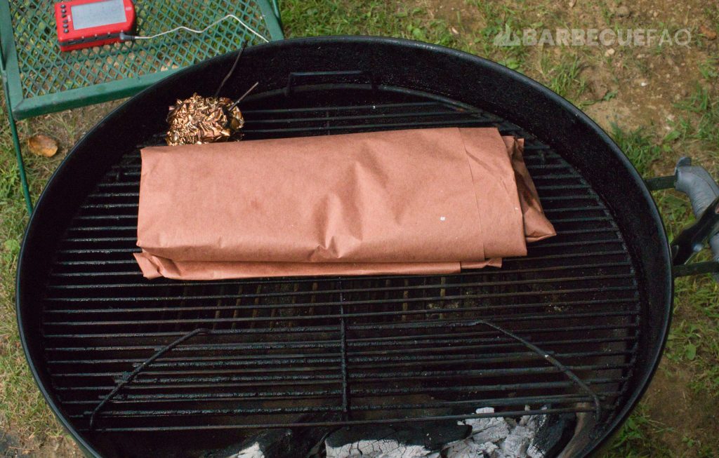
What is the length of the grill grate bar at (352, 315) at its widest or tallest, whichever is longer in centimeters? Round it.
=> I make the grill grate bar at (352, 315) about 51cm.
Tell me which is bigger: the crumpled aluminum foil ball or the black cooking grate at (340, 317).
=> bigger is the black cooking grate
the depth at the grill grate bar at (352, 315) in centimeters? Round it.
=> It's about 78cm away.
